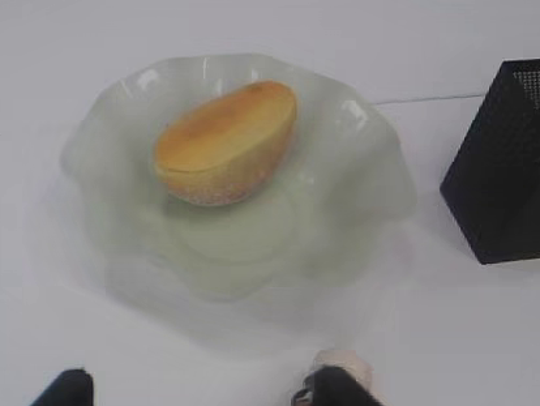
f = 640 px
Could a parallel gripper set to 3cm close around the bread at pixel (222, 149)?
No

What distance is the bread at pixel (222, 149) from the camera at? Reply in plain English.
Close to 39.8cm.

